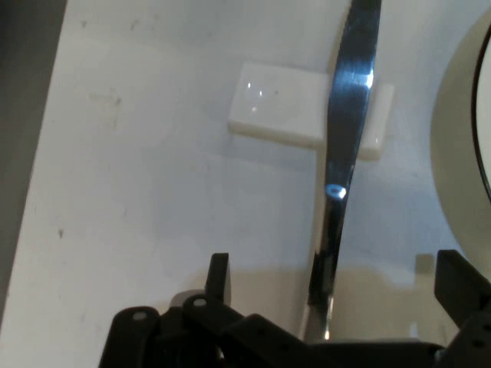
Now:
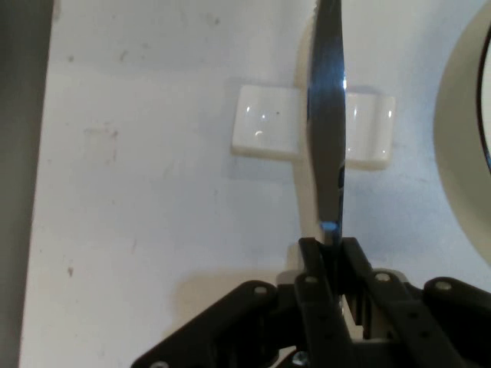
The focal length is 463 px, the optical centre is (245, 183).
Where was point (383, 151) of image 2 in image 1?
[377, 141]
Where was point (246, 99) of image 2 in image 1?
[248, 75]
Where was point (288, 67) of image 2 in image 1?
[293, 50]
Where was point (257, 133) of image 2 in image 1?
[253, 109]
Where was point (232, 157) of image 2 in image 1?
[228, 134]
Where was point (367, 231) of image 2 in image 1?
[353, 219]
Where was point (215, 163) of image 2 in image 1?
[212, 139]
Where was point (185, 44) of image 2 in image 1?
[195, 18]
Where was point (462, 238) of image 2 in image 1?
[448, 235]
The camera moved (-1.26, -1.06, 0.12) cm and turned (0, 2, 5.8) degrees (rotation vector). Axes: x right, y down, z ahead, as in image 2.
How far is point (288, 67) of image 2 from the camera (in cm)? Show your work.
In image 1: (293, 50)
Lens distortion: small
With the camera's turn undone = (293, 50) rotated by (0, -2, -5.8) degrees = (263, 47)
Parallax in x = 263 - 288 = -25 px
Pixels from centre = 263 - 245 = 18 px
Depth = (focal length * move right - pixels from centre * move ahead) / parallax = (463 * (-1.26) - 18 * 0.12) / (-25) = (-583.38 - 2.16) / (-25) = -585.54 / (-25) = 23.4 cm
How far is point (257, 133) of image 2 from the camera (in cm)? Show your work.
In image 1: (253, 109)
Lens distortion: small
With the camera's turn undone = (253, 109) rotated by (0, -2, -5.8) degrees = (229, 109)
Parallax in x = 229 - 257 = -28 px
Pixels from centre = 229 - 245 = -16 px
Depth = (focal length * move right - pixels from centre * move ahead) / parallax = (463 * (-1.26) - (-16) * 0.12) / (-28) = (-583.38 - (-1.92)) / (-28) = -581.46 / (-28) = 20.8 cm
